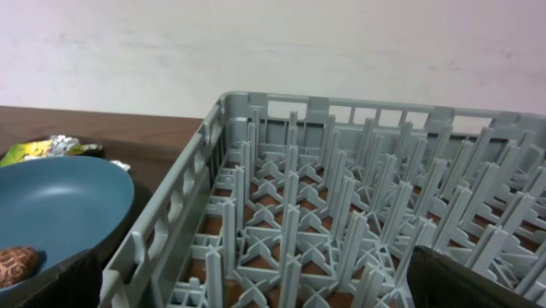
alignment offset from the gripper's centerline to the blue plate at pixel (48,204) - Left by 252 millimeters, down by 120 millimeters.
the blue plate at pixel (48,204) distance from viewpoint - 356 millimeters.
